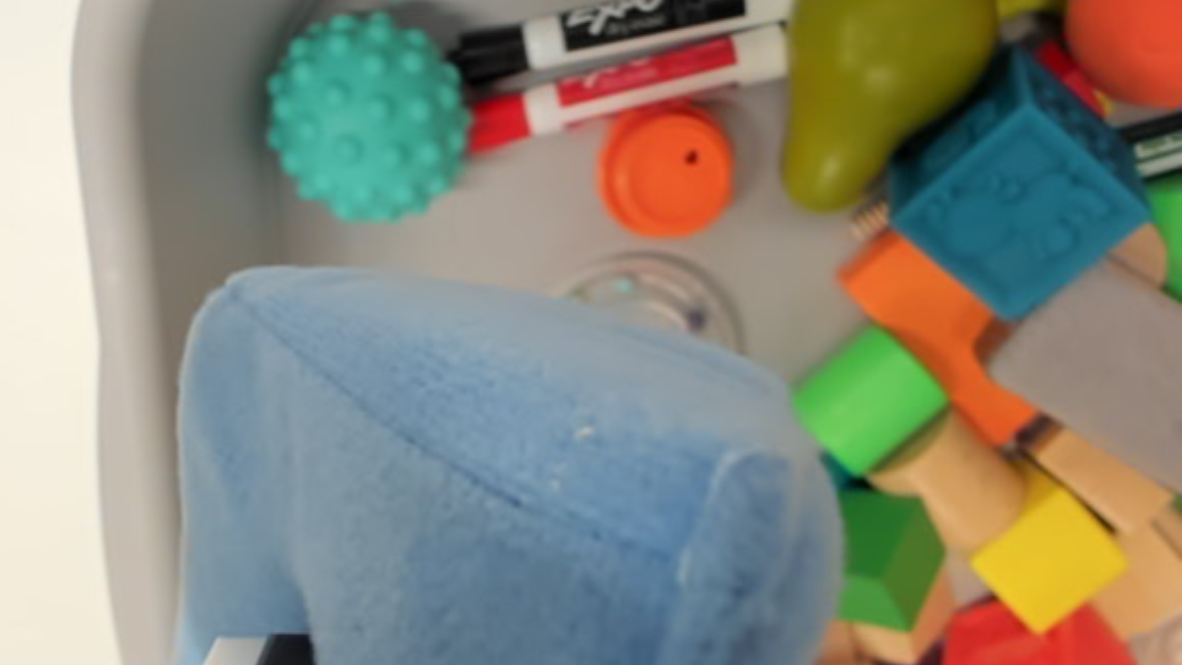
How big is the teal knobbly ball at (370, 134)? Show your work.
Physical span: about 6.5 cm
Edges: (370, 15), (370, 220)
Apparent span = 220 - 15 = 205 px
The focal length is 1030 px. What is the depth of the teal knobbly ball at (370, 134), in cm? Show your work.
Distance from the camera = focal length * physical span / apparent span = 1030 * 6.5 / 205 = 32.7 cm
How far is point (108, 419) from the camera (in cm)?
29.7
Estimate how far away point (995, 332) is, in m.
0.36
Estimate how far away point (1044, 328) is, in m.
0.34
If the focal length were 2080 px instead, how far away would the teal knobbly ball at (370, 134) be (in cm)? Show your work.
Distance from the camera = focal length * physical span / apparent span = 2080 * 6.5 / 205 = 66.0 cm
